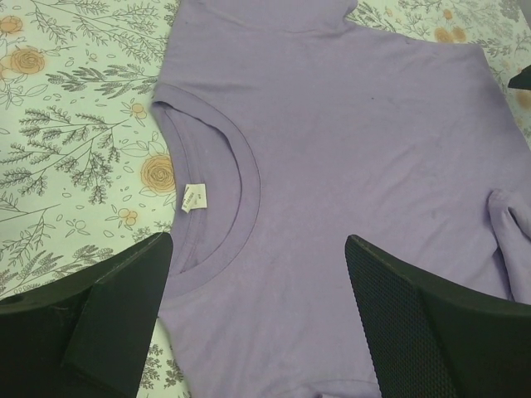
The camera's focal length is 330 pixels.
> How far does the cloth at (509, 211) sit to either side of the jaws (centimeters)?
Just about 33.4 centimeters to the right.
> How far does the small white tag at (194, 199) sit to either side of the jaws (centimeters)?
Just about 6.1 centimeters to the left.
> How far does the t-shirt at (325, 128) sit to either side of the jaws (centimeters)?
Just about 8.0 centimeters to the right.
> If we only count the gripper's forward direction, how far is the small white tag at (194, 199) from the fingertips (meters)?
Estimated 0.120 meters.
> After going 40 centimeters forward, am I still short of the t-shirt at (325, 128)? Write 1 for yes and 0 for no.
0
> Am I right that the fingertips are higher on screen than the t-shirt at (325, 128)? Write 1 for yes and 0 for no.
0.
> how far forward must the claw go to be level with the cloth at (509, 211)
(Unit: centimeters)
It's 18.5 centimeters.
